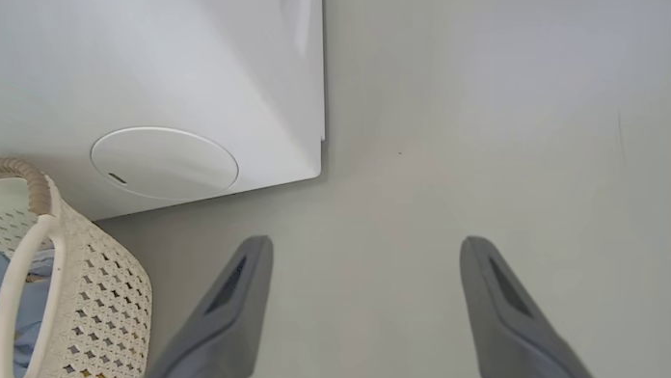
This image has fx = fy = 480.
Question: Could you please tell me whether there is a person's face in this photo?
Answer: No, there isn't.

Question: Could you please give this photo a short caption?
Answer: Basket beside a white appliance

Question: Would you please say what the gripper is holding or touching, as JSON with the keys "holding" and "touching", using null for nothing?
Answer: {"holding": null, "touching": null}

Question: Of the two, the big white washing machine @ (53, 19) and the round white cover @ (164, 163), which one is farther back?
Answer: round white cover

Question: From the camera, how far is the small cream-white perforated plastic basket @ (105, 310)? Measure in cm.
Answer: 33.7

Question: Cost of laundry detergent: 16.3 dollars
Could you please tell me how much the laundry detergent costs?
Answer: The laundry detergent costs 16.3 dollars.

